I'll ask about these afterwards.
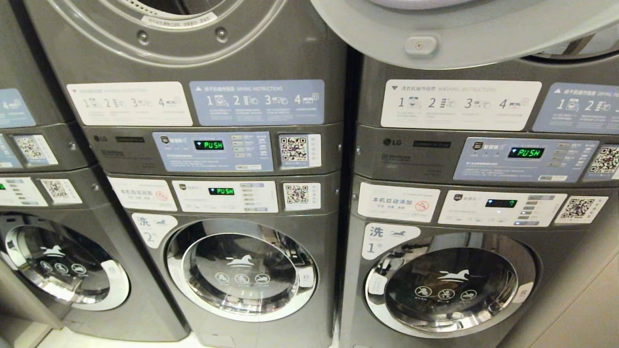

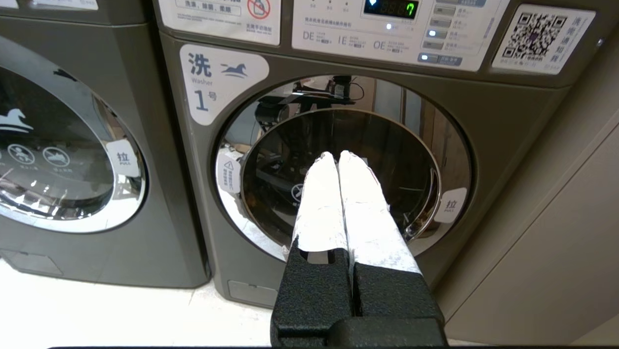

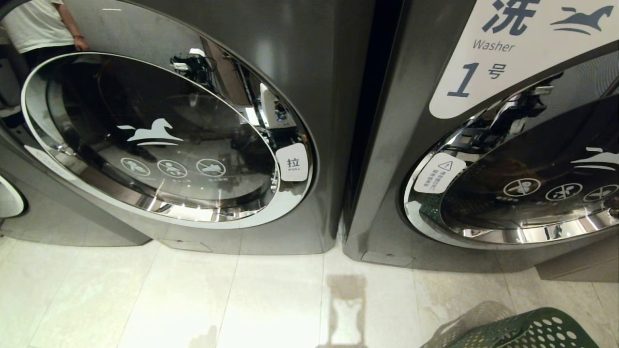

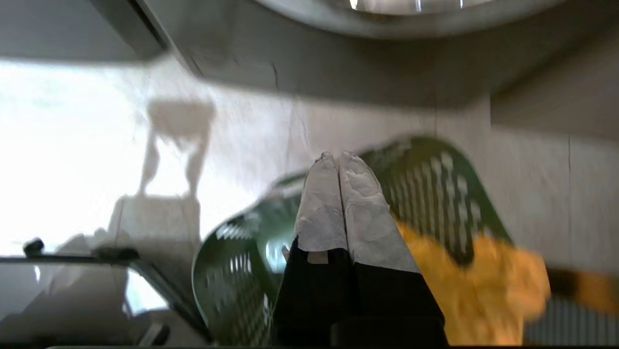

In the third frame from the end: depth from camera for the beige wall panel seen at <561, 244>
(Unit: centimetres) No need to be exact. 70
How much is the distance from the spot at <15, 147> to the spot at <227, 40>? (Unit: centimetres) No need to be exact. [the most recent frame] 55
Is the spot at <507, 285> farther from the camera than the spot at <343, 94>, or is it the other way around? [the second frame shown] spot at <507, 285>
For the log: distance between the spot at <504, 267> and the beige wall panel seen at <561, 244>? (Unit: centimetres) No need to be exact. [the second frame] 14
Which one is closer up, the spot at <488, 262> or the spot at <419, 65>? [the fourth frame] spot at <488, 262>
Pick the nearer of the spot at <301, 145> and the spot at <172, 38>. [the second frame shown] spot at <172, 38>
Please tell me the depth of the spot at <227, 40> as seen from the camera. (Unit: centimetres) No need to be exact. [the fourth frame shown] 53
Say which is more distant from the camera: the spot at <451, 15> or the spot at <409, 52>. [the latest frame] spot at <409, 52>
